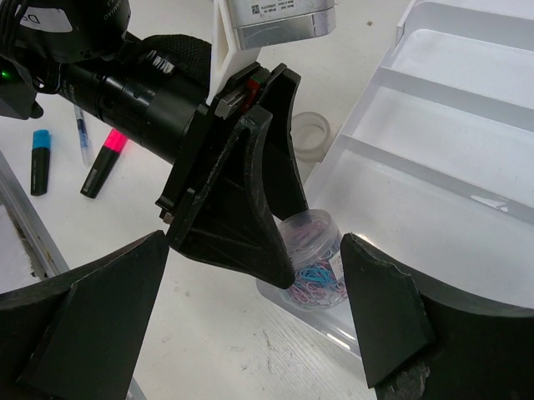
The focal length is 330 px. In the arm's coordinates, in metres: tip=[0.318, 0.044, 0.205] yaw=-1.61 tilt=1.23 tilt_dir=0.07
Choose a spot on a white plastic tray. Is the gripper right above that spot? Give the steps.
White plastic tray: pixel (425, 174)
Spot straight below the gripper: (285, 260)
Gap right in the picture ≈ 0.108 m
Gap up in the picture ≈ 0.095 m
Picture right, in the arm's axes = (cos(yaw), sin(yaw)) = (cos(-1.61), sin(-1.61)) = (-0.039, -0.999)
Picture up, in the arm's axes = (-sin(yaw), cos(yaw)) = (0.999, -0.039)
Move = gap right * picture right + gap up * picture up = 0.108 * (-0.039, -0.999) + 0.095 * (0.999, -0.039) = (0.091, -0.112) m
Target = tip + move = (0.318, 0.044) + (0.091, -0.112) = (0.409, -0.068) m
Length of the move = sqrt(0.091^2 + (-0.112)^2) = 0.144 m
Lined up (within 0.02 m)? 0.144 >= 0.02, so no
